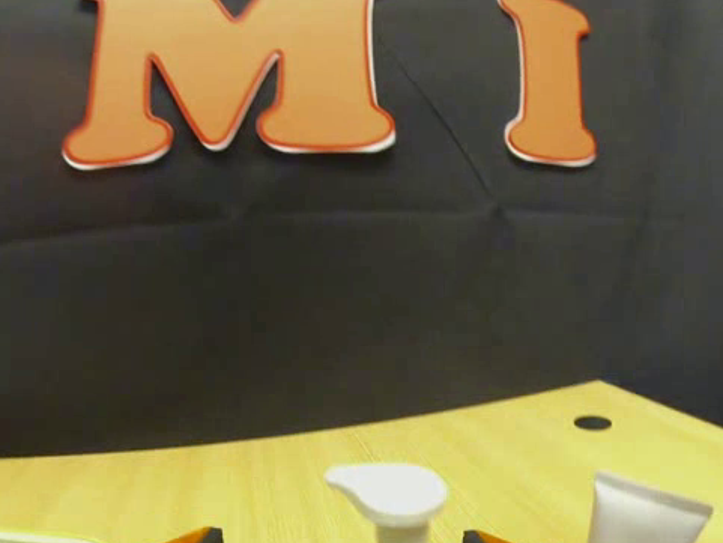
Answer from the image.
The depth offset of the surface at [114, 375] relative to the surface at [119, 57] is 8.3 centimeters.
distance from the table at [286, 500] to the surface at [114, 375] is roughly 28.7 centimeters
The camera is separated from the table at [286, 500] by 44.2 centimeters.
The depth offset of the surface at [417, 384] relative to the surface at [277, 167] is 10.7 centimeters.
A string stretched from the surface at [305, 9] to the surface at [119, 57] would measure 22.9 centimeters.
Looking at the surface at [427, 406] and the surface at [305, 9], what sits nearer the lens is the surface at [305, 9].
Looking through the camera, the surface at [104, 524] is about 38.8 centimeters away.
